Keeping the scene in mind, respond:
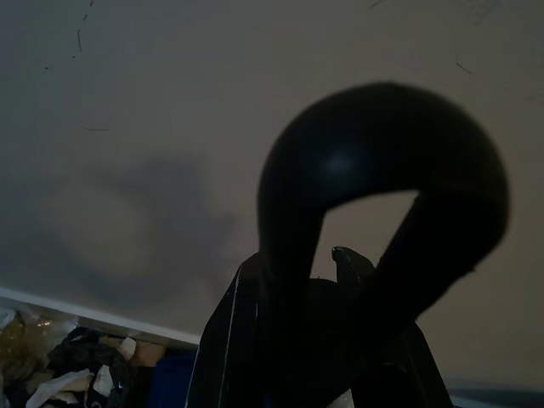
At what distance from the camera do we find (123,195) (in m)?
0.318

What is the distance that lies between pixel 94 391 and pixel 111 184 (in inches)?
17.80

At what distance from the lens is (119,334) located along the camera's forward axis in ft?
1.946

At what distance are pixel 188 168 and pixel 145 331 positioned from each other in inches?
16.13

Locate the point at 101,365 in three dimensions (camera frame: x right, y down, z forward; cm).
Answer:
(-29.3, 28.6, 59.5)

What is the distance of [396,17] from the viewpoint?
0.175m

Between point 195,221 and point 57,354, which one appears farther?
point 57,354

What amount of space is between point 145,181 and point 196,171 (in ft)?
0.173

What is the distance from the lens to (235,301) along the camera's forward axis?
3.02 inches

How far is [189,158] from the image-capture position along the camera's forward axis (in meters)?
0.268

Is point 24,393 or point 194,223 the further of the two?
point 24,393

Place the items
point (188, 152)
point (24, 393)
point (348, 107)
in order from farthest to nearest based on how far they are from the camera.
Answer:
point (24, 393), point (188, 152), point (348, 107)

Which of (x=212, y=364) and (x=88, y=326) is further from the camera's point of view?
(x=88, y=326)

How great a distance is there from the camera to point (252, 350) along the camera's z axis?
0.214ft

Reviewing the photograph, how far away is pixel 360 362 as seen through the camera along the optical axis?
0.067 meters

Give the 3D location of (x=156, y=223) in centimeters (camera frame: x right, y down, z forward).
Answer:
(-11.3, 2.3, 34.2)

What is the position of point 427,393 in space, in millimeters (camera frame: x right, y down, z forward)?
(29, 36, 63)

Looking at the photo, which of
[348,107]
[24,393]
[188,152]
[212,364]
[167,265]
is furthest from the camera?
[24,393]

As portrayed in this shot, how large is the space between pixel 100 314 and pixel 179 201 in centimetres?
38.2

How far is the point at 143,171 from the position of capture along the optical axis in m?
0.288

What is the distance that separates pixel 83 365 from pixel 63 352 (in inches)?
1.65

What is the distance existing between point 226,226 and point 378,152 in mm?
292

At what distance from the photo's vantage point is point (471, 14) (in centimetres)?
16.7
